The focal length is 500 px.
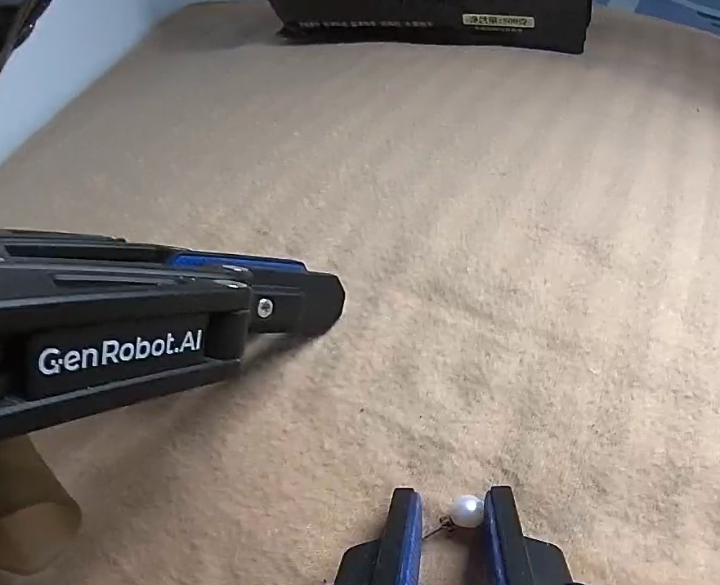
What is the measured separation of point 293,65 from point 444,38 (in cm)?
10.4

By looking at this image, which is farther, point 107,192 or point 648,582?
point 107,192

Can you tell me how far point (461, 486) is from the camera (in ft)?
0.39

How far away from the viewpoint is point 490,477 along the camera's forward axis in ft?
0.39

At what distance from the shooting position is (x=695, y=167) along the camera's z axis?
18.7 centimetres

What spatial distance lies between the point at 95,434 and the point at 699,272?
0.22m

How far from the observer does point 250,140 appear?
0.27 m

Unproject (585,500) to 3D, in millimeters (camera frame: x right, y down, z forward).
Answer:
(56, 51, 109)

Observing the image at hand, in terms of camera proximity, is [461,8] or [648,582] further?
[461,8]

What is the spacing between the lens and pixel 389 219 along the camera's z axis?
19.4 centimetres

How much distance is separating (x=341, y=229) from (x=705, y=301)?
13.6 cm

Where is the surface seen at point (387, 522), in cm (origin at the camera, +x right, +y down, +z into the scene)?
(0.5, 4.9, 10.0)

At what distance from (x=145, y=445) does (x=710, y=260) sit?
0.21 m

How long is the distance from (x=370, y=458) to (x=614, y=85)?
24.7 cm

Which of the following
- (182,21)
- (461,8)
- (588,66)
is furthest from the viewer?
(182,21)

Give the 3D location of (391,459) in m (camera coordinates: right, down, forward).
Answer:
(0.008, 0.044, 0.129)

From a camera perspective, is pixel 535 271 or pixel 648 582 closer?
pixel 648 582

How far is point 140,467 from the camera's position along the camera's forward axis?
0.477 feet

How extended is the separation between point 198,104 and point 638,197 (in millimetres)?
282

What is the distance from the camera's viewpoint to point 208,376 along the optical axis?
0.11 metres

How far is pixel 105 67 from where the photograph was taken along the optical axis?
47.2cm

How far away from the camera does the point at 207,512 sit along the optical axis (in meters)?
0.13

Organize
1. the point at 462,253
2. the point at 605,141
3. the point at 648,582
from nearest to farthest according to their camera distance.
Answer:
the point at 648,582 → the point at 462,253 → the point at 605,141
